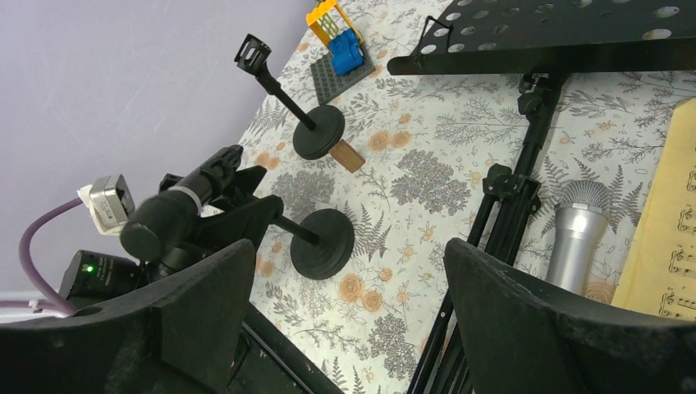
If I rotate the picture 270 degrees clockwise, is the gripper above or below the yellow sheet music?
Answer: Below
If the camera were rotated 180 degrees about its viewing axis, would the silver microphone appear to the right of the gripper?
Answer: No
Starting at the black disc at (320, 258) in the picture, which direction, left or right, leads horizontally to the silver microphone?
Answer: Right
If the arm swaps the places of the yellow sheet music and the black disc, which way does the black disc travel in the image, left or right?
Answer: Right
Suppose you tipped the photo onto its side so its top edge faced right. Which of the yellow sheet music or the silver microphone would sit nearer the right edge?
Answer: The silver microphone
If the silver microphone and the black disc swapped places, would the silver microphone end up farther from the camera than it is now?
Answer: Yes
